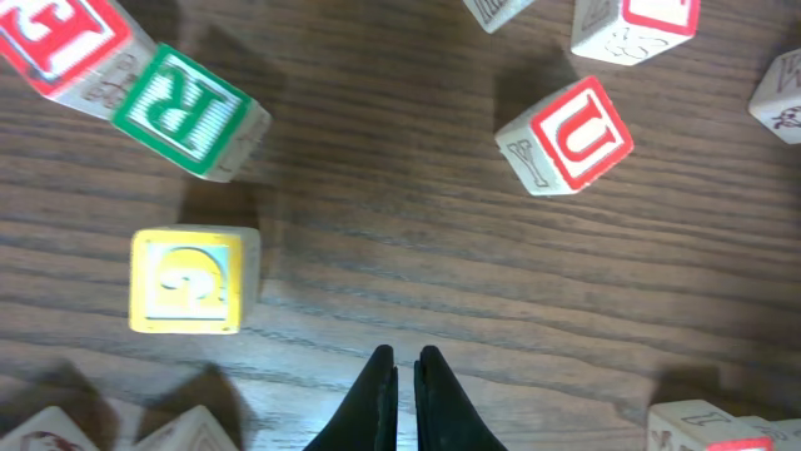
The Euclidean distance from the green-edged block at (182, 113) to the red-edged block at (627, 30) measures 5.9 inches.
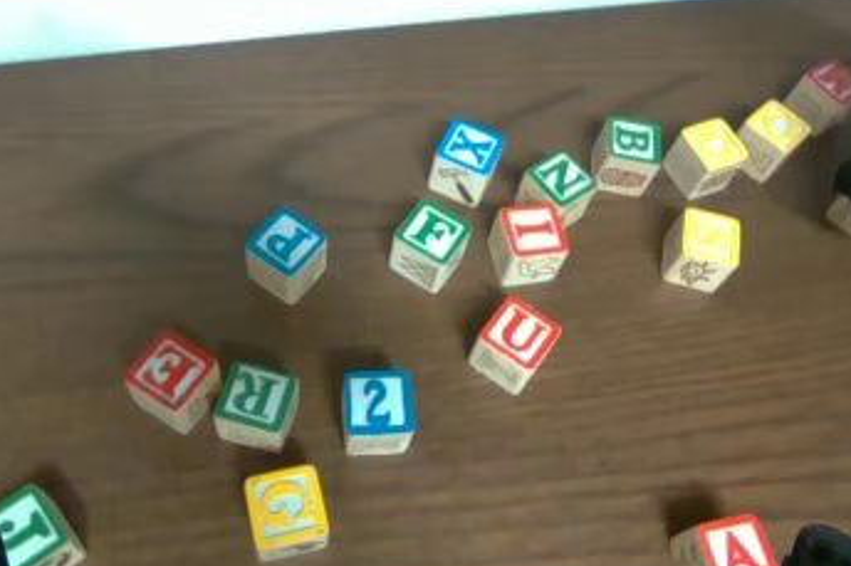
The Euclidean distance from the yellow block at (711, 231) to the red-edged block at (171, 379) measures 11.0 inches.
